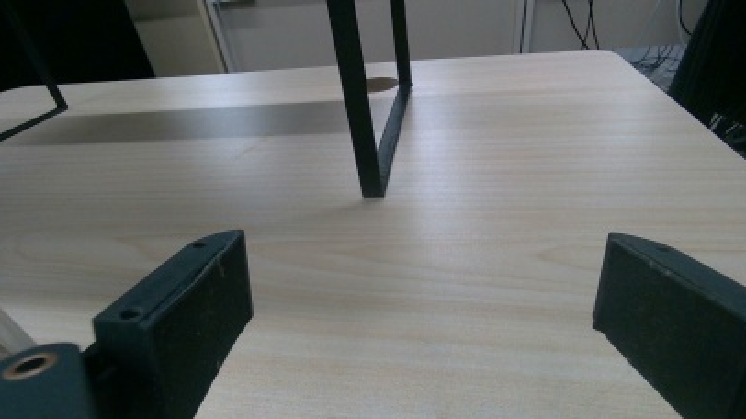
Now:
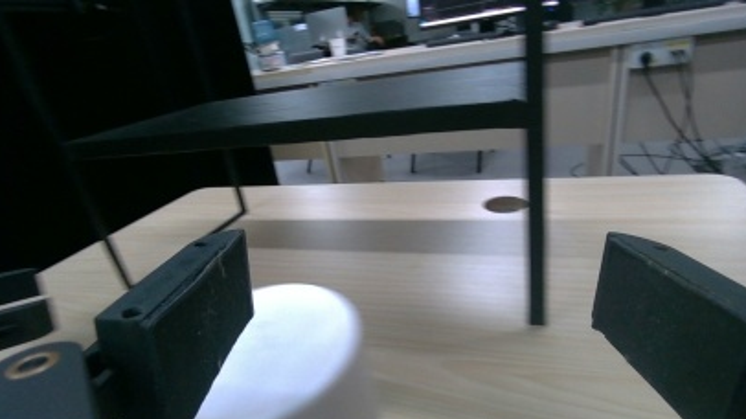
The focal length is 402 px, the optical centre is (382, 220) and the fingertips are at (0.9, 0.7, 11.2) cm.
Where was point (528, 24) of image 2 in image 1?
out of view
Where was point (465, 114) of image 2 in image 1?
out of view
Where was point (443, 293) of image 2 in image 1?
[275, 173]
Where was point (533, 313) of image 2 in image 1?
[371, 186]
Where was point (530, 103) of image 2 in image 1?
out of view
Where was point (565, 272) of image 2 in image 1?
[423, 144]
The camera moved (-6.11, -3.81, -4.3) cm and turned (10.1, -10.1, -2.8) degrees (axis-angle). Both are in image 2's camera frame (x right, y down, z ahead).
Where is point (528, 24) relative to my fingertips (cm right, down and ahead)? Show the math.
In image 1: out of view, so can't triangulate
Depth ≈ 17.7 cm
Right of the camera = (x - centre x) × depth / focal length = (528 - 382) × 17.7 / 402 = 6.4 cm
Down from the camera = (y - centre y) × depth / focal length = (24 - 220) × 17.7 / 402 = -8.6 cm
Offset = (right, down, depth) - fingertips = (6.4, -8.6, 17.7) - (0.9, 0.7, 11.2) = (5.5, -9.3, 6.5) cm
Between the fingers? no
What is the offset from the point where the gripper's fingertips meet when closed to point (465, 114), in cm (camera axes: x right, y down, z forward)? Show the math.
In image 1: out of view, so can't triangulate
Depth ≈ 20.5 cm
Right of the camera = (x - centre x) × depth / focal length = (465 - 382) × 20.5 / 402 = 4.2 cm
Down from the camera = (y - centre y) × depth / focal length = (114 - 220) × 20.5 / 402 = -5.4 cm
Offset = (right, down, depth) - fingertips = (4.2, -5.4, 20.5) - (0.9, 0.7, 11.2) = (3.3, -6.1, 9.3) cm
Between the fingers? no
